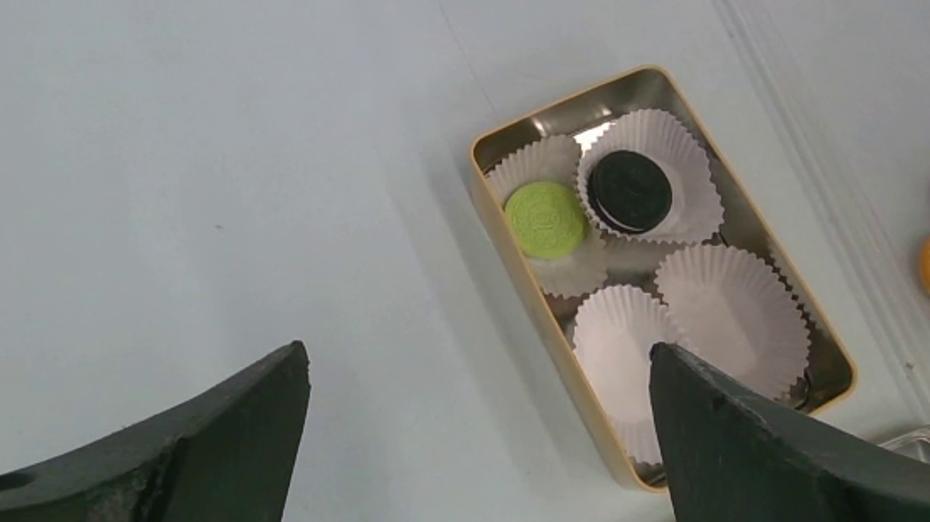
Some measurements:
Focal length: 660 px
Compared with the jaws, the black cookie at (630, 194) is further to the right in the image.
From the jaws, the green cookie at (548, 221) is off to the right as seen in the photo.
